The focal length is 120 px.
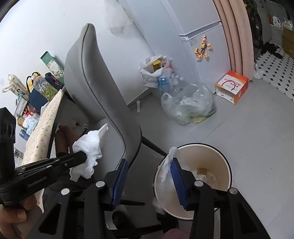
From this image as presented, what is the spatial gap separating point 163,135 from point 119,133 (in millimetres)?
582

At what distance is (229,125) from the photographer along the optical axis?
0.71 metres

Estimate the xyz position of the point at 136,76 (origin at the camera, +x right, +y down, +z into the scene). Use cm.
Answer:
(-10.7, -43.3, 118.3)

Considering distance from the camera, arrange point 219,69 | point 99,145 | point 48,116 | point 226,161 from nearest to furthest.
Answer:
point 99,145 < point 226,161 < point 48,116 < point 219,69

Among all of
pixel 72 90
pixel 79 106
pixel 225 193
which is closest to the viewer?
pixel 225 193

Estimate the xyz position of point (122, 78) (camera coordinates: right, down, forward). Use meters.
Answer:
(-0.244, -0.401, 1.142)

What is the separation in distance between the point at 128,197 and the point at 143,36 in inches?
54.20

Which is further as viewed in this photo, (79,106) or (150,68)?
(150,68)

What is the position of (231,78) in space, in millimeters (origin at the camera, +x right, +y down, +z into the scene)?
(691, -351, 794)

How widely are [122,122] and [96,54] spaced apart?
24.2 cm

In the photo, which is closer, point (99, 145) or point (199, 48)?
point (99, 145)

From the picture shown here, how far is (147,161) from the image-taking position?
35.04 inches

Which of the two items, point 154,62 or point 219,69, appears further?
point 154,62

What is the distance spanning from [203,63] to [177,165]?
0.82 meters

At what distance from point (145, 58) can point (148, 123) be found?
0.63 meters

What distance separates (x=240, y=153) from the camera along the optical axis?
1.869ft

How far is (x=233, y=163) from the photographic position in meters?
0.56

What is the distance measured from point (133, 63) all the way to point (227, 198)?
120.7cm

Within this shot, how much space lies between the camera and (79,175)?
145mm

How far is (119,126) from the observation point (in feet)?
1.32

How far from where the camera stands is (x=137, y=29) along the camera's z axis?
0.89 metres

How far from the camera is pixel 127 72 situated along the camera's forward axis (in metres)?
1.12

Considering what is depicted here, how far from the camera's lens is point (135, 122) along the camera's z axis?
20.74 inches
